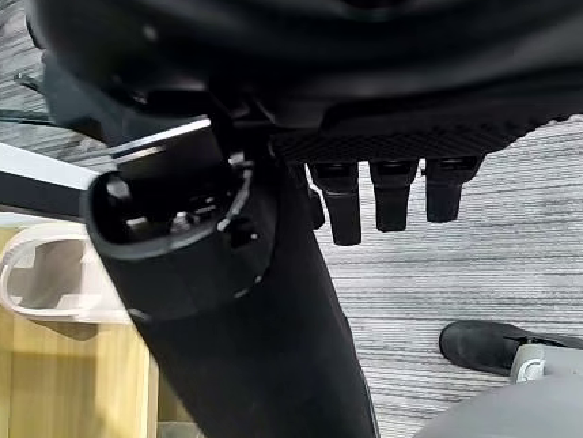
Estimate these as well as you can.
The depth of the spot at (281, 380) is 6.8 centimeters.
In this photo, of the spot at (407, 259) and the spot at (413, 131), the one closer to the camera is the spot at (413, 131).
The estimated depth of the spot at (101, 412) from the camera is 43.9 centimeters.
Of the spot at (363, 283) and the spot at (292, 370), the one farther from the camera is the spot at (363, 283).
